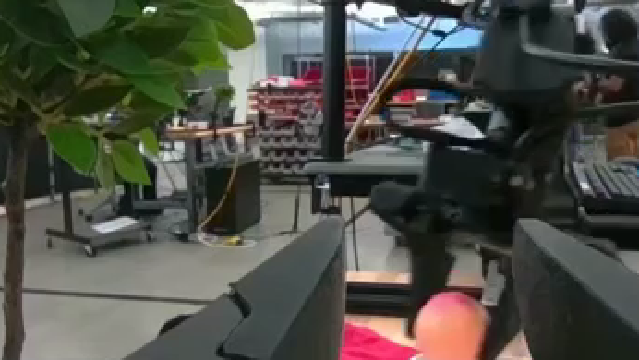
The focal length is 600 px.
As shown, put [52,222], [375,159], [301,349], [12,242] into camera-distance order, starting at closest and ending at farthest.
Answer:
[301,349]
[12,242]
[375,159]
[52,222]

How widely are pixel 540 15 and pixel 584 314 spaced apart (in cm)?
30.8

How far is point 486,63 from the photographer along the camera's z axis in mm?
357

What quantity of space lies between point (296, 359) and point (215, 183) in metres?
3.85

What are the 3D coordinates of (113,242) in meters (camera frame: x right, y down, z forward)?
(-1.256, 0.380, 3.856)

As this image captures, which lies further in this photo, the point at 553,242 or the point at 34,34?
the point at 34,34

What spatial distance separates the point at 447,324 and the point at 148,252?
351.2 cm

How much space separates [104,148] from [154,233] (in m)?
3.79

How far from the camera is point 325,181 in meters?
1.15

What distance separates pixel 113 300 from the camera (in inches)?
117.49

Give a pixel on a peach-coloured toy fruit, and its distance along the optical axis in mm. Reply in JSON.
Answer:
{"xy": [453, 327], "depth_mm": 378}

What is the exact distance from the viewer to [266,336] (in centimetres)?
6.6

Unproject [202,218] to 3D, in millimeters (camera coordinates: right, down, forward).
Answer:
(-729, 239, 3904)

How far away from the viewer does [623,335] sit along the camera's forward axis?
6.6cm

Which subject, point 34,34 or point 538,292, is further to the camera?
point 34,34

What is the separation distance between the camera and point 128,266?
3.46 meters

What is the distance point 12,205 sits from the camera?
12.39 inches

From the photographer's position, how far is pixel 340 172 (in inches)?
44.11
